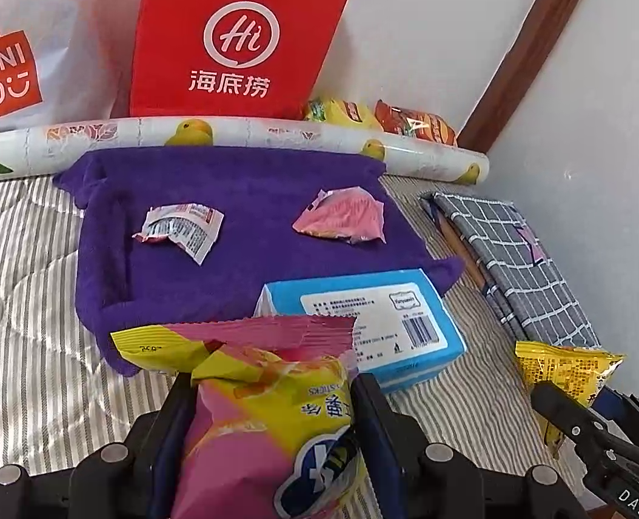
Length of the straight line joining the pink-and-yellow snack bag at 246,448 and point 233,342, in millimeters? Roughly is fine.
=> 34 mm
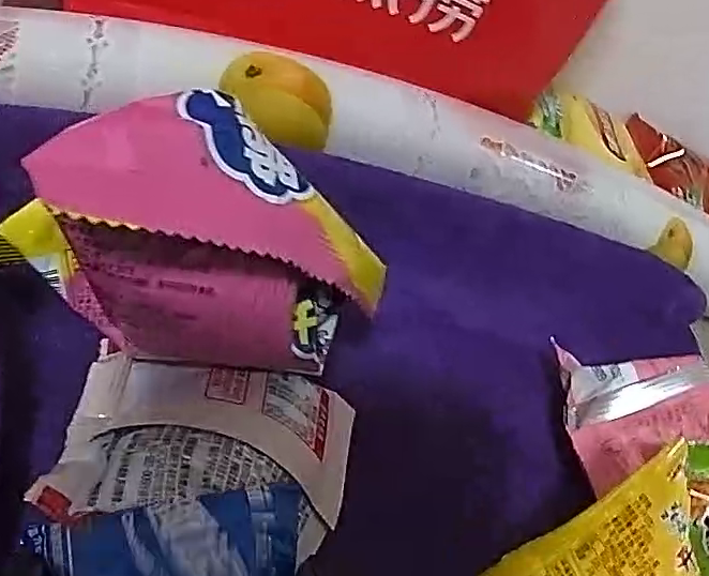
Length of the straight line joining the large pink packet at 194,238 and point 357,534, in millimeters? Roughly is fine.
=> 96 mm
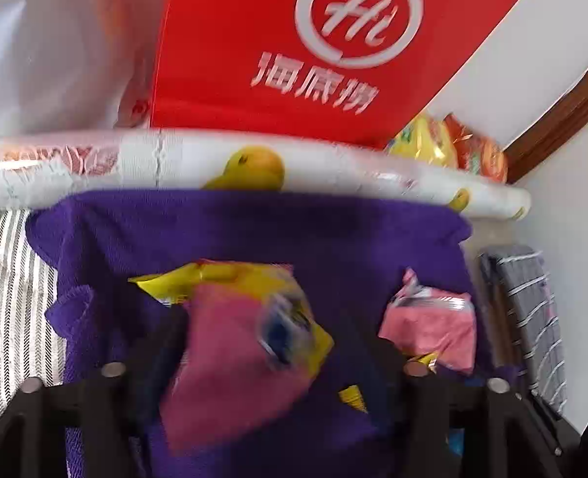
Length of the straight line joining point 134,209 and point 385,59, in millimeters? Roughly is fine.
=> 194 mm
